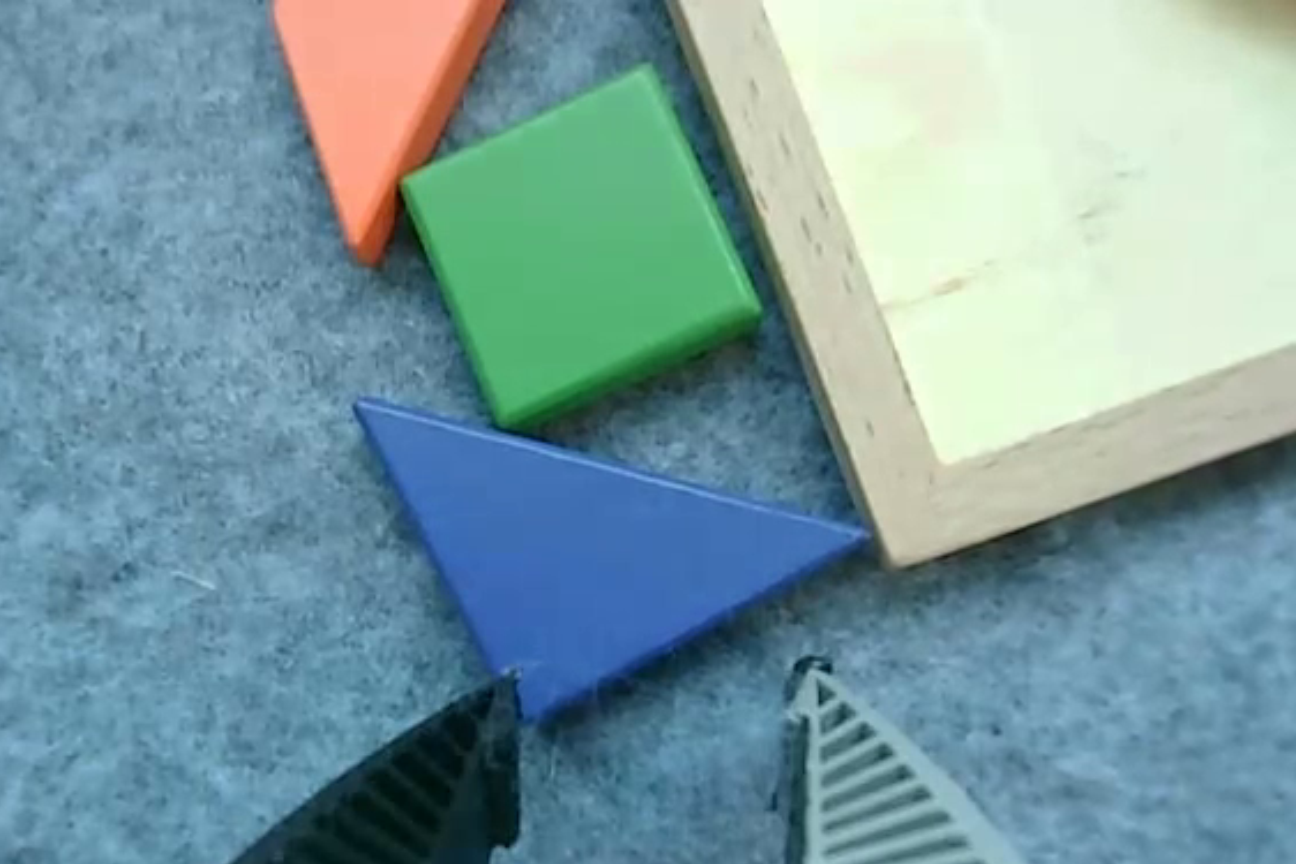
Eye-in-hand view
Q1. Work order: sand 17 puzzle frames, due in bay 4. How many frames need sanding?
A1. The work order calls for 17 frames.

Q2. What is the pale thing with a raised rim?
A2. It is a shallow wooden tray.

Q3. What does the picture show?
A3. Orange, green and blue flat-sided pieces lie on a grey-blue felt-like surface beside a pale wooden tray, with two gripper fingers at the bottom.

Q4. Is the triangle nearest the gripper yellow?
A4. No, it's blue.

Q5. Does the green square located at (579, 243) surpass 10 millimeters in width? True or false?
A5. true

